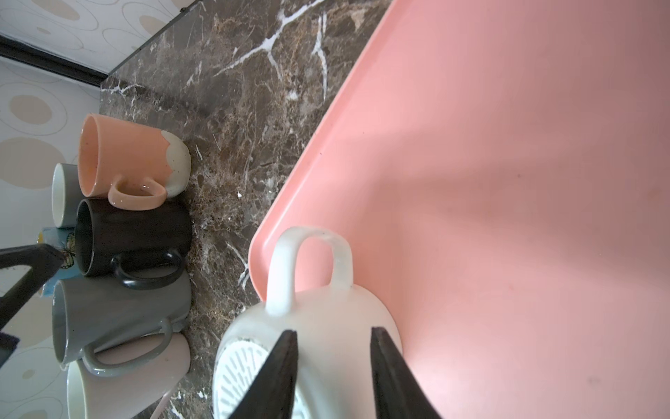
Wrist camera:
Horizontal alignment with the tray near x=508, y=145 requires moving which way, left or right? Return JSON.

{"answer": "right"}

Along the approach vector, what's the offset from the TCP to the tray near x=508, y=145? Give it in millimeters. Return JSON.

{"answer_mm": 66}

